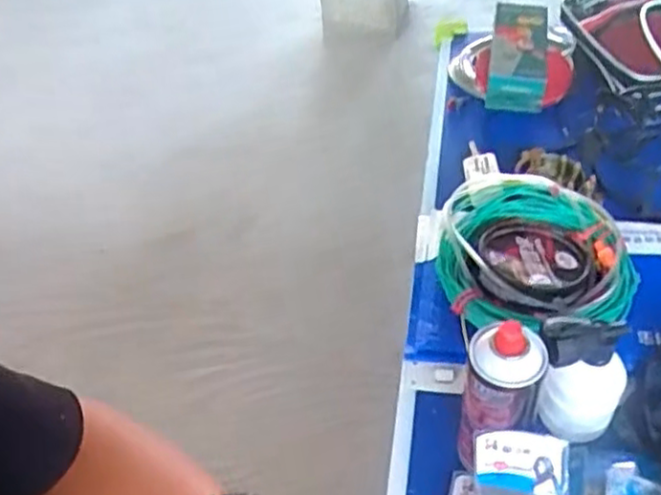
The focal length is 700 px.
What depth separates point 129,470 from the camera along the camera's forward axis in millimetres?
315

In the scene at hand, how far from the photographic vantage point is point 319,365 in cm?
169.5

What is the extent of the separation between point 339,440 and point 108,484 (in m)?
1.339

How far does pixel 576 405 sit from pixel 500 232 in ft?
0.770

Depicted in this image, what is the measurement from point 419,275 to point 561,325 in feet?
0.938

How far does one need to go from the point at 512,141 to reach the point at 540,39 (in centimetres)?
16.8

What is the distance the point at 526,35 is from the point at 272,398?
39.88 inches

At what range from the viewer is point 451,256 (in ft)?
2.620

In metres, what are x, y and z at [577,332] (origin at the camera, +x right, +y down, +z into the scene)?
(0.203, 0.070, 0.575)

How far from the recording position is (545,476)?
583mm

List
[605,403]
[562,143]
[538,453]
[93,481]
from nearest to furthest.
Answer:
1. [93,481]
2. [538,453]
3. [605,403]
4. [562,143]

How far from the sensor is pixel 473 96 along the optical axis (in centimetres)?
109.7

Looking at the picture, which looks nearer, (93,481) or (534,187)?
(93,481)

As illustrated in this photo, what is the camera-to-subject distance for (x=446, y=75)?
118.7 centimetres

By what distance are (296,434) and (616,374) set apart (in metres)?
1.089

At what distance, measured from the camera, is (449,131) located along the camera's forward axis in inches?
42.83

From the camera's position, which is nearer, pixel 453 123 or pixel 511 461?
pixel 511 461

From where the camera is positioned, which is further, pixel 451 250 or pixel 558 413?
pixel 451 250

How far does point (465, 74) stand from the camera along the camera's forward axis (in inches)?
44.19

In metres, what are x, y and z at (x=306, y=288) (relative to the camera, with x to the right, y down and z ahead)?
(-0.065, 0.110, 1.890)

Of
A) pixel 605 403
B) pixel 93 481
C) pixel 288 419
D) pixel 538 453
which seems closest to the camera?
pixel 93 481

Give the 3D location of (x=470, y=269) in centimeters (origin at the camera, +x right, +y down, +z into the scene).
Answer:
(15.8, 2.4, 79.2)

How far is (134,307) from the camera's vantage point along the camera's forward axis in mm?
1854
